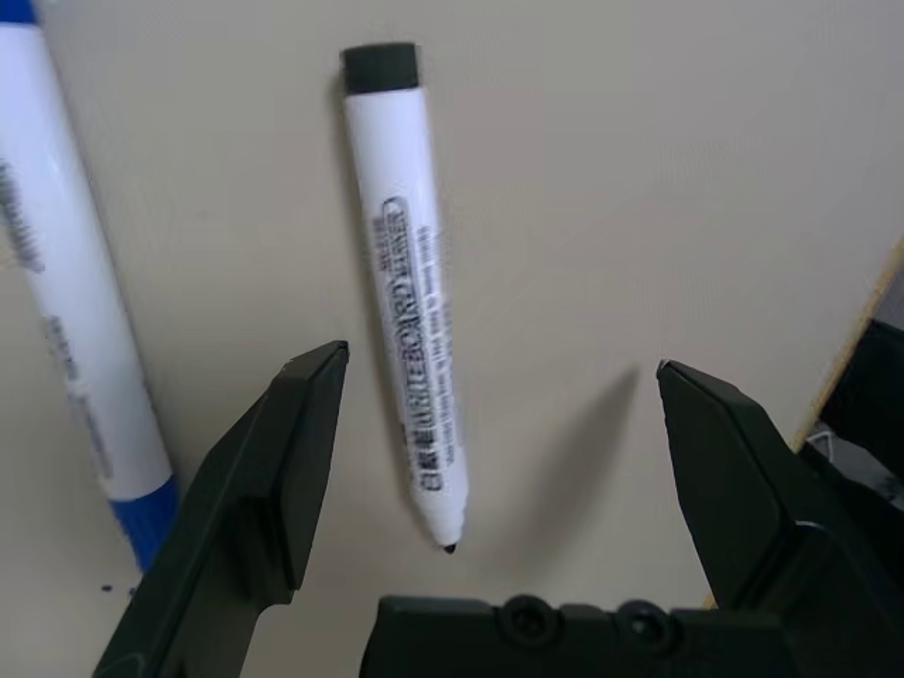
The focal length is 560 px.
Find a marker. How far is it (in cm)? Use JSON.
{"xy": [384, 95], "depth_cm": 11.4}
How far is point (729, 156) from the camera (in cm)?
14.0
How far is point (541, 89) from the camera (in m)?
0.127
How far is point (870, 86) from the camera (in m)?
0.138
